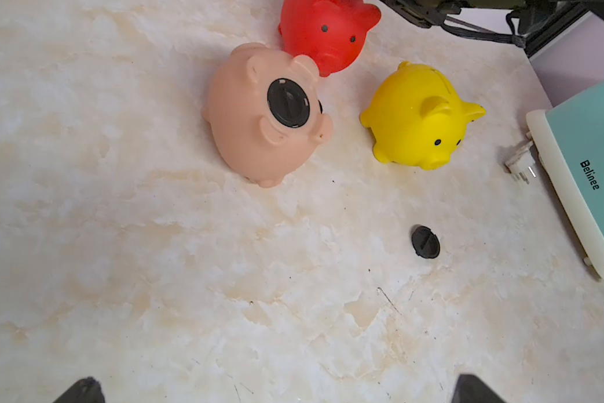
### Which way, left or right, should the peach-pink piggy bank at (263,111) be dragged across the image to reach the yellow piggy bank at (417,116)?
Right

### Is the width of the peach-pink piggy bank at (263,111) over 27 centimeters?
No

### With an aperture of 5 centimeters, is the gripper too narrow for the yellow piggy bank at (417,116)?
Yes

